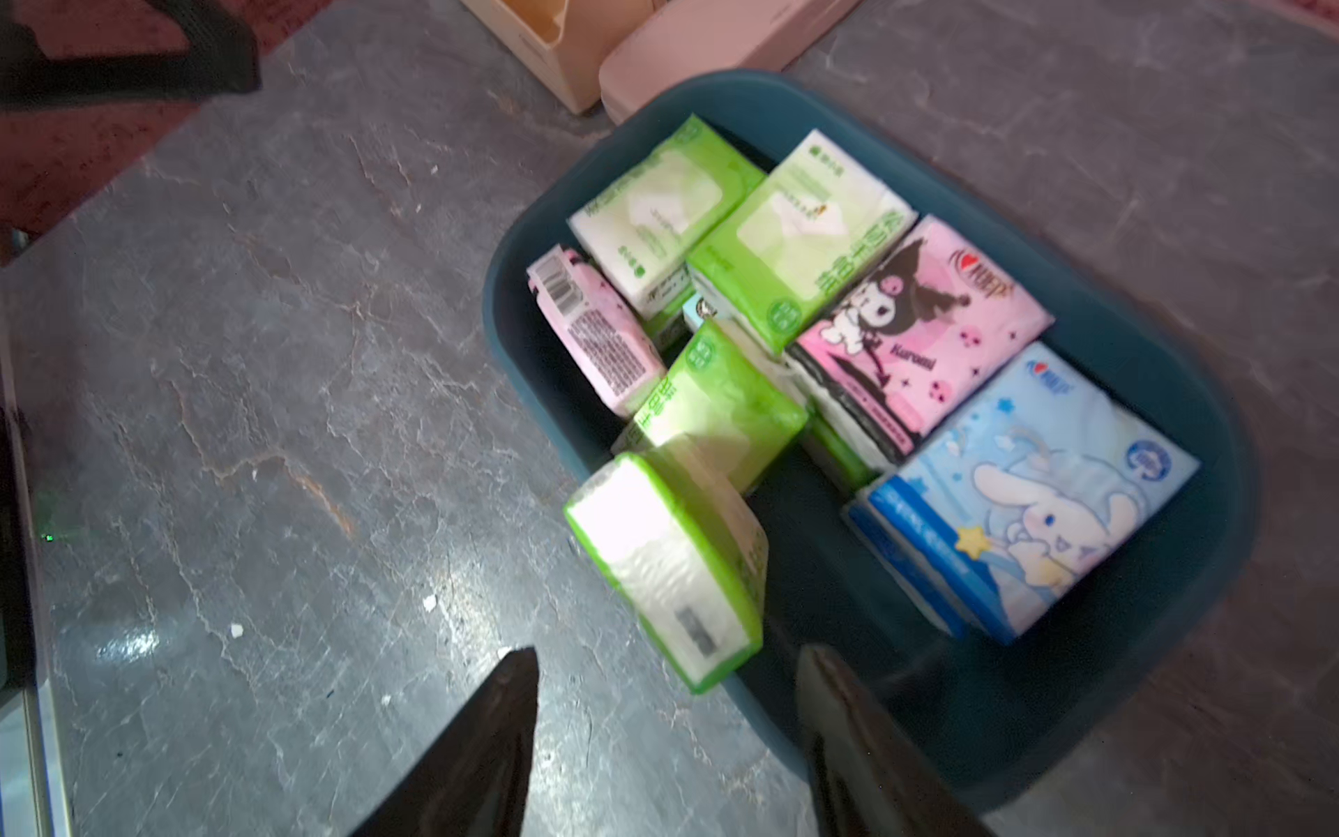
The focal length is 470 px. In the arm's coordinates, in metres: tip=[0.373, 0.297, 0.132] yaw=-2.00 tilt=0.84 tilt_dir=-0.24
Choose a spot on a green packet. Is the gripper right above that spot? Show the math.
Green packet: at (667, 530)
Going straight down, the gripper lands at: (678, 666)
Gap right in the picture: about -0.001 m
Gap up in the picture: about 0.028 m
Picture right, in the arm's axes = (cos(yaw), sin(yaw)) = (cos(-2.00), sin(-2.00)) = (-0.416, -0.909)
Picture up, in the arm's axes = (-sin(yaw), cos(yaw)) = (0.909, -0.416)
Move = gap right * picture right + gap up * picture up = -0.001 * (-0.416, -0.909) + 0.028 * (0.909, -0.416) = (0.026, -0.011) m
Goal = tip + move = (0.373, 0.297) + (0.026, -0.011) = (0.399, 0.286) m
Distance to move = sqrt(0.026^2 + (-0.011)^2) = 0.028 m
Lined up (within 0.02 m)? 0.028 >= 0.02, so no
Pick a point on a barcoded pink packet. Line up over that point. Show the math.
Barcoded pink packet: at (593, 321)
Going straight down, the gripper lands at: (678, 666)
Gap right in the picture: about -0.041 m
Gap up in the picture: about 0.112 m
Picture right, in the arm's axes = (cos(yaw), sin(yaw)) = (cos(-2.00), sin(-2.00)) = (-0.416, -0.909)
Picture up, in the arm's axes = (-sin(yaw), cos(yaw)) = (0.909, -0.416)
Move = gap right * picture right + gap up * picture up = -0.041 * (-0.416, -0.909) + 0.112 * (0.909, -0.416) = (0.119, -0.009) m
Goal = tip + move = (0.373, 0.297) + (0.119, -0.009) = (0.492, 0.288) m
Distance to move = sqrt(0.119^2 + (-0.009)^2) = 0.119 m
Already lined up (within 0.02 m)? 0.119 >= 0.02, so no
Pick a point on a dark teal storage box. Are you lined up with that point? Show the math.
Dark teal storage box: at (992, 707)
Going straight down, the gripper lands at: (678, 666)
Gap right in the picture: about 0.085 m
Gap up in the picture: about -0.014 m
Picture right, in the arm's axes = (cos(yaw), sin(yaw)) = (cos(-2.00), sin(-2.00)) = (-0.416, -0.909)
Picture up, in the arm's axes = (-sin(yaw), cos(yaw)) = (0.909, -0.416)
Move = gap right * picture right + gap up * picture up = 0.085 * (-0.416, -0.909) + (-0.014) * (0.909, -0.416) = (-0.048, -0.071) m
Goal = tip + move = (0.373, 0.297) + (-0.048, -0.071) = (0.325, 0.226) m
Distance to move = sqrt((-0.048)^2 + (-0.071)^2) = 0.086 m
Lined up (within 0.02 m)? 0.086 >= 0.02, so no
